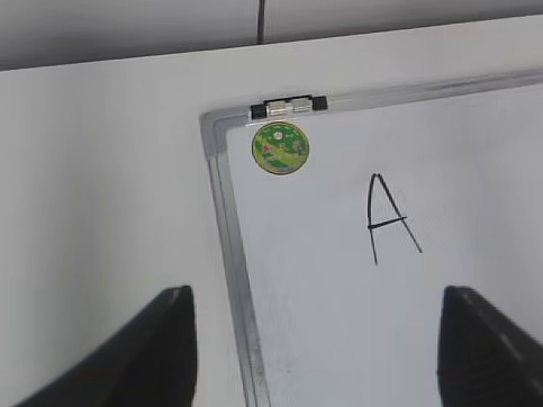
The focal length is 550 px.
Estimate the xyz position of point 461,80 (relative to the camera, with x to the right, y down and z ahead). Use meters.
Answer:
(0.200, -0.130, 0.572)

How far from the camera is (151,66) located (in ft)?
1.817

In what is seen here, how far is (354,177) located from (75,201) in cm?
25.9

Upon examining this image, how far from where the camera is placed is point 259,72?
56.1 cm

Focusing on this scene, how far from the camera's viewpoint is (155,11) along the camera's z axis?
568 mm

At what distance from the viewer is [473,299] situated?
0.351 feet

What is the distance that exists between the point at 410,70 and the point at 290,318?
0.287 m

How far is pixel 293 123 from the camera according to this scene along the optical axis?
0.545 meters

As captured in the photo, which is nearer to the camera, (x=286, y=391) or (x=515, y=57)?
(x=286, y=391)

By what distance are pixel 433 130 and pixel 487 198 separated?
0.086 metres

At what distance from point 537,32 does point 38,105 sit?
1.740 ft

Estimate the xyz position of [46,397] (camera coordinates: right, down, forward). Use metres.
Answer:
(-0.031, 0.027, 0.081)

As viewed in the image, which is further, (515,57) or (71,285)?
(515,57)

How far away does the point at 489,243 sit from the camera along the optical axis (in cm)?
52.5

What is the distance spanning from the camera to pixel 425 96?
22.21 inches

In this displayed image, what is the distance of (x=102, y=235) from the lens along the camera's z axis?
503mm

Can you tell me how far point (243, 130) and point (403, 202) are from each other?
17.0cm

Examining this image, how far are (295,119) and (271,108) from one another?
2.6cm

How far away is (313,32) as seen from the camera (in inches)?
25.47

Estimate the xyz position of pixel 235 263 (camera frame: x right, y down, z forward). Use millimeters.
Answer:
(-32, 54, 502)
